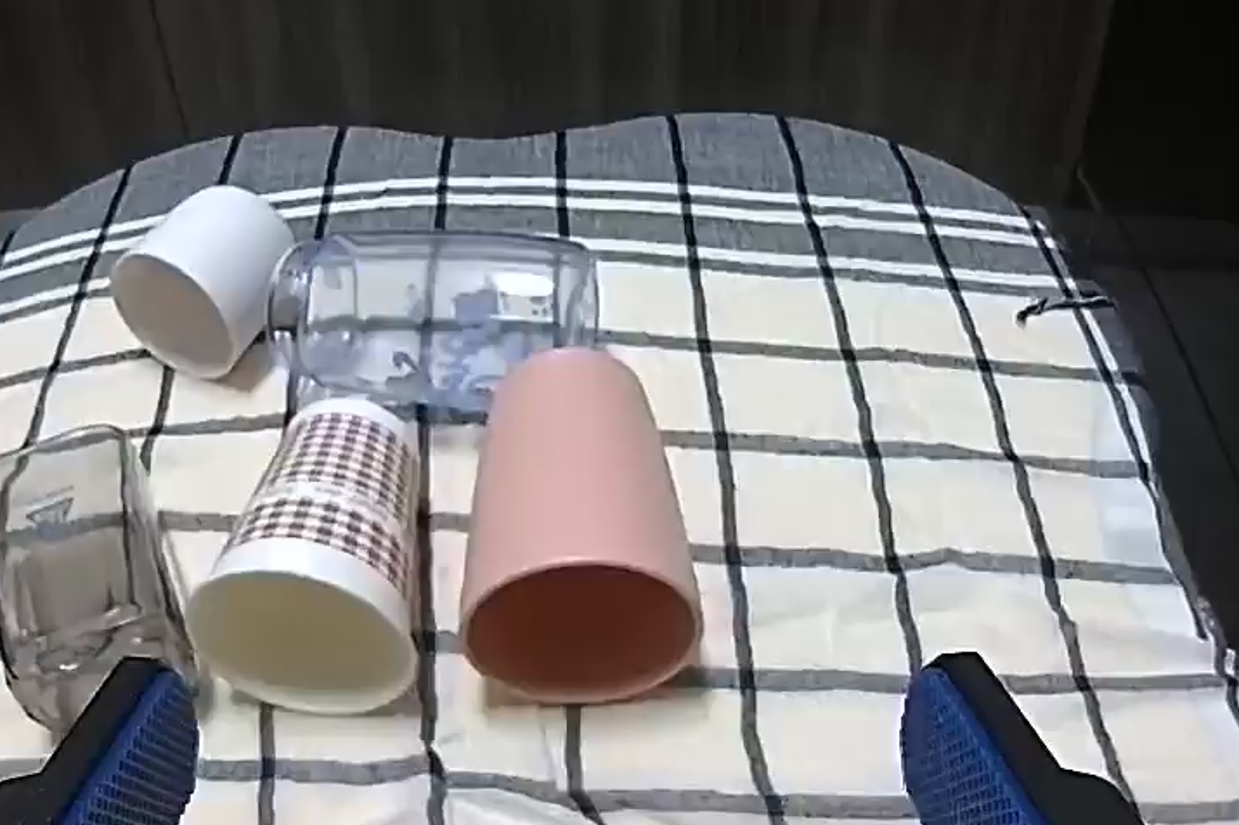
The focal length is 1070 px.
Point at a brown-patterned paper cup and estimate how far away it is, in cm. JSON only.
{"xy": [305, 605], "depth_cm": 31.1}
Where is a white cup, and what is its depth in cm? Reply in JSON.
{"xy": [189, 293], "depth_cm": 42.0}
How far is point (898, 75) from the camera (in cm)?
104.1
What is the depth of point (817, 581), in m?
0.37
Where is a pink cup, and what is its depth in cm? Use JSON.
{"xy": [584, 605], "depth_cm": 34.6}
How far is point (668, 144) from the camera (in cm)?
56.0
